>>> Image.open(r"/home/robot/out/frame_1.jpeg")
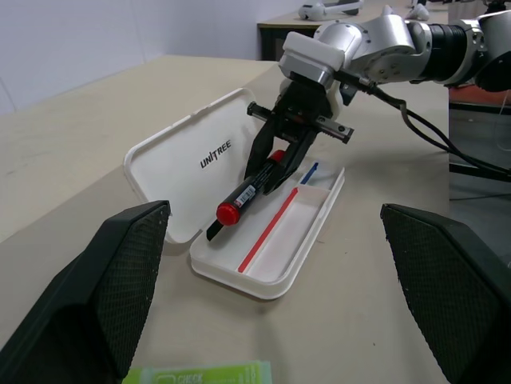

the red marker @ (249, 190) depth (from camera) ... 274 mm
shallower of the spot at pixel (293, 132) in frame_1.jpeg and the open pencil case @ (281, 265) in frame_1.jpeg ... the open pencil case @ (281, 265) in frame_1.jpeg
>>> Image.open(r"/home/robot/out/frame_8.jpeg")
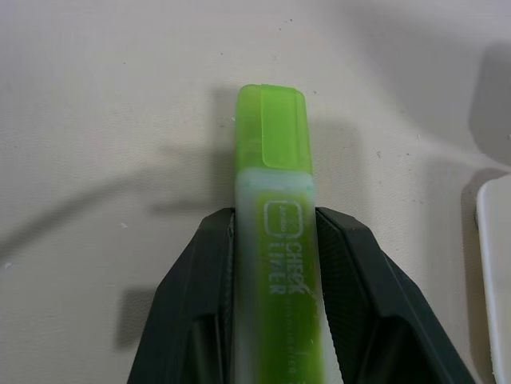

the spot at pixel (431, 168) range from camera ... 126 mm
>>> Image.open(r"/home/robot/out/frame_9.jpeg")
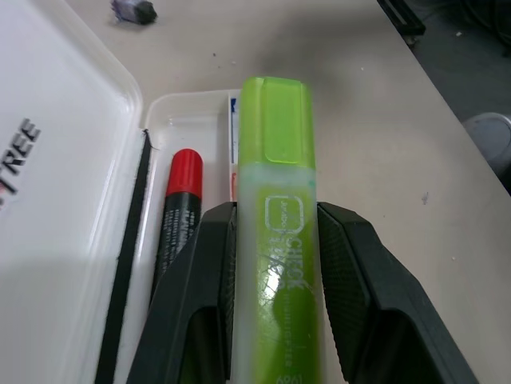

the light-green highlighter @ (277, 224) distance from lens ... 87 mm
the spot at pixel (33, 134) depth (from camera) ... 134 mm
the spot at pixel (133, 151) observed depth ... 186 mm
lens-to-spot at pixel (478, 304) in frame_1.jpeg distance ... 61 mm
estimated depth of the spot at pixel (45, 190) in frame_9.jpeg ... 132 mm
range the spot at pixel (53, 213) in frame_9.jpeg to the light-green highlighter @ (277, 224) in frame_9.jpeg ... 102 mm
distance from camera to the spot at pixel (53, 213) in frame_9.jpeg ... 132 mm
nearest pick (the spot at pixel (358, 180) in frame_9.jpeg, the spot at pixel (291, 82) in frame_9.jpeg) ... the spot at pixel (291, 82) in frame_9.jpeg
